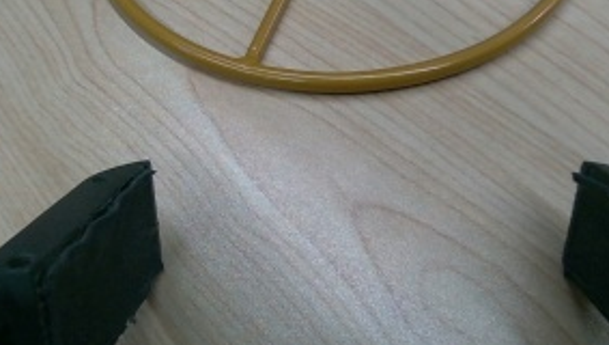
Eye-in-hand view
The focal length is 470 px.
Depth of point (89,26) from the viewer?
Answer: 13.0 centimeters.
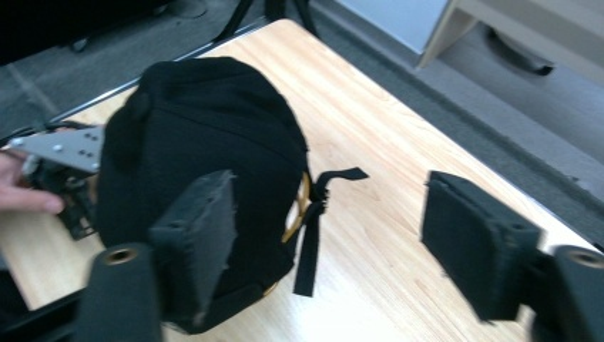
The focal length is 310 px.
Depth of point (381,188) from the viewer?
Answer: 46.5 centimeters.
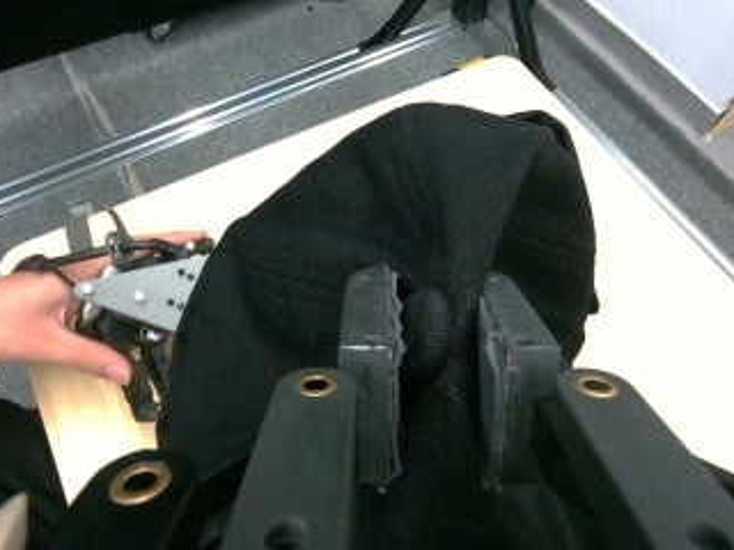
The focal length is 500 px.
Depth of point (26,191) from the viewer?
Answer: 118.2 centimeters.
